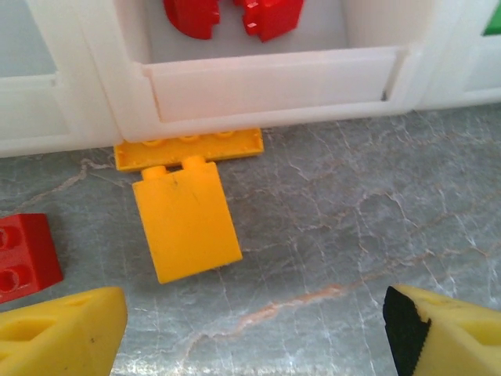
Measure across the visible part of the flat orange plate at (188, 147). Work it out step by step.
Physical size ~ 6.4 cm
Edges: (115, 157), (263, 142)
Size in the image = sqrt((263 - 115)**2 + (157 - 142)**2) = 149 px
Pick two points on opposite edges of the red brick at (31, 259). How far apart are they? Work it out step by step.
Physical size ~ 3.2 cm
Edges: (31, 214), (31, 293)
Size in the image = 293 - 214 = 79 px
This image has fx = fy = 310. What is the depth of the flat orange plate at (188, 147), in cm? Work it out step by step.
Distance from the camera = focal length * physical size / size in the image = 310 * 6.4 / 149 = 13.3 cm
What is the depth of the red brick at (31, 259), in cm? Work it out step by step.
Distance from the camera = focal length * physical size / size in the image = 310 * 3.2 / 79 = 12.6 cm
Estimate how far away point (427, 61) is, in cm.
11.4
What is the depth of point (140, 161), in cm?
13.3
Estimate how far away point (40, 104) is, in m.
0.103
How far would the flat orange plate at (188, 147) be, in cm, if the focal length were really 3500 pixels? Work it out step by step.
Distance from the camera = focal length * physical size / size in the image = 3500 * 6.4 / 149 = 150.3 cm
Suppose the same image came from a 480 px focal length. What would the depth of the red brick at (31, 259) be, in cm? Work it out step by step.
Distance from the camera = focal length * physical size / size in the image = 480 * 3.2 / 79 = 19.4 cm
